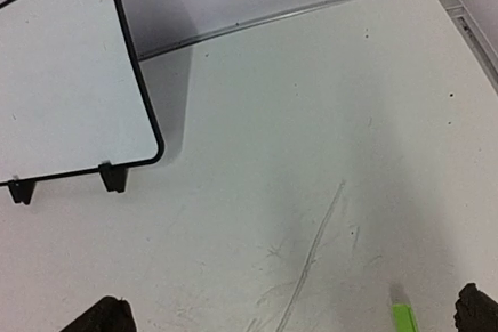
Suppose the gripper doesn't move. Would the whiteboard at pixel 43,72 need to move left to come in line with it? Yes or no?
no
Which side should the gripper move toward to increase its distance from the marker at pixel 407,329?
left
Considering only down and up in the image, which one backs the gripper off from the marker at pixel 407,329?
up
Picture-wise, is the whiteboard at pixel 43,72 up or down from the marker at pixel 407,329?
up
